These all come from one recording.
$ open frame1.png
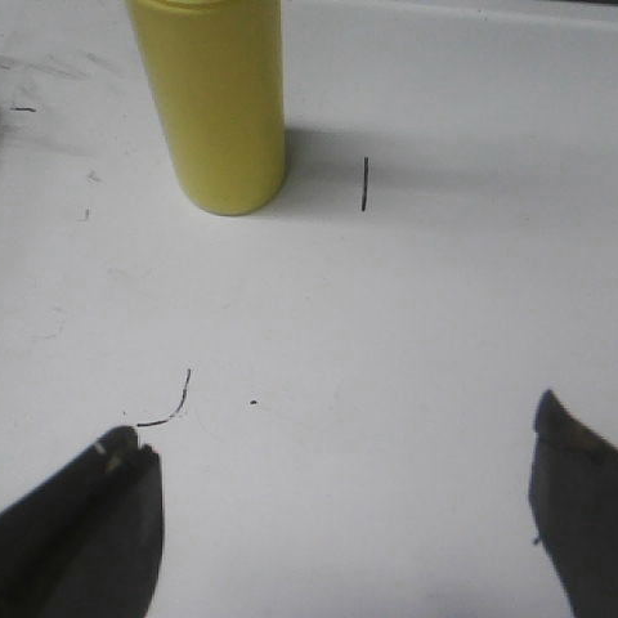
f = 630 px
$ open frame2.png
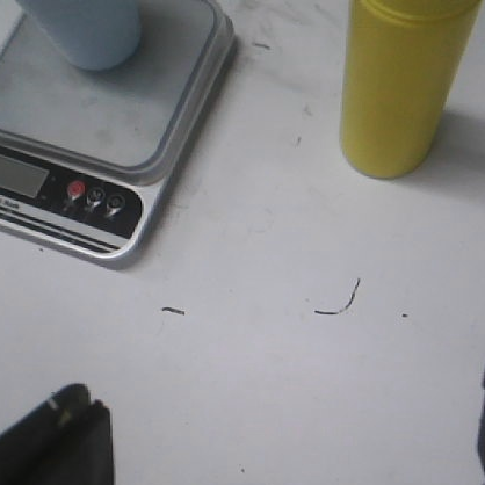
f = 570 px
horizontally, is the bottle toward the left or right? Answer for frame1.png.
left
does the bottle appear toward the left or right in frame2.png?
right
